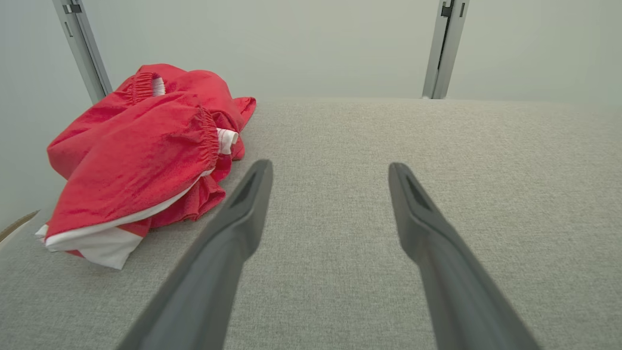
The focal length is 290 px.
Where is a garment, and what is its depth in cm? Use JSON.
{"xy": [142, 154], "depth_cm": 20.8}
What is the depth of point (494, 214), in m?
0.273
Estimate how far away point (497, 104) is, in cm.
50.8
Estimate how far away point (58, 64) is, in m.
0.667
